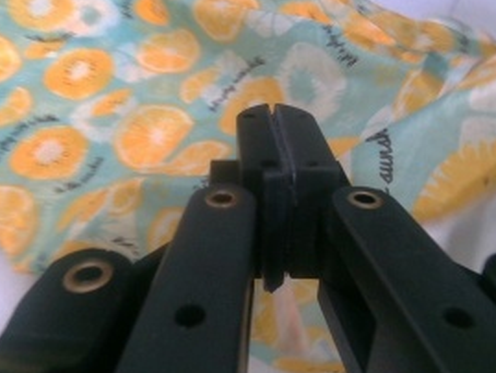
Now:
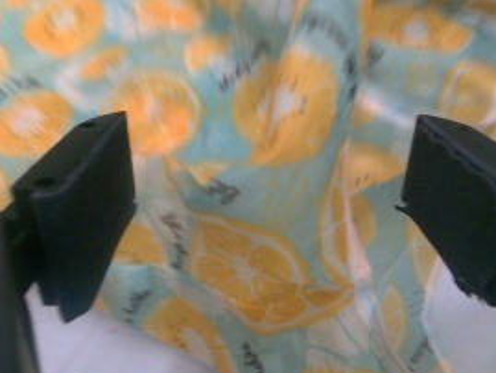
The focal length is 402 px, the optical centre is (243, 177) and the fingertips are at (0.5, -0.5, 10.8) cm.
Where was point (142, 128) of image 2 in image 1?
[148, 153]
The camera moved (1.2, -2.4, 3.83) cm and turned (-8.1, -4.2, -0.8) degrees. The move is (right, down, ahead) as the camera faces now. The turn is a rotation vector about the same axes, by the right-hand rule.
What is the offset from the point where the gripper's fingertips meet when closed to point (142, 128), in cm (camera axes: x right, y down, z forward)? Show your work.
In image 1: (148, 153)
Lens distortion: small
With the camera's turn undone = (148, 153) rotated by (8.1, 4.2, 0.8) degrees = (178, 95)
Parallax in x = 178 - 142 = 36 px
Pixels from centre = 178 - 243 = -65 px
Depth = (focal length · move right - pixels from centre · move ahead) / parallax = (402 · 1.2 - (-65) · 3.83) / 36 = (482.4 - (-248.95)) / 36 = 731.35 / 36 = 20.3 cm
Right of the camera = (x - centre x) · depth / focal length = (142 - 243) · 20.3 / 402 = -5.1 cm
Down from the camera = (y - centre y) · depth / focal length = (128 - 177) · 20.3 / 402 = -2.5 cm
Offset = (right, down, depth) - fingertips = (-5.1, -2.5, 20.3) - (0.5, -0.5, 10.8) = (-5.6, -2.0, 9.5) cm
Between the fingers? no
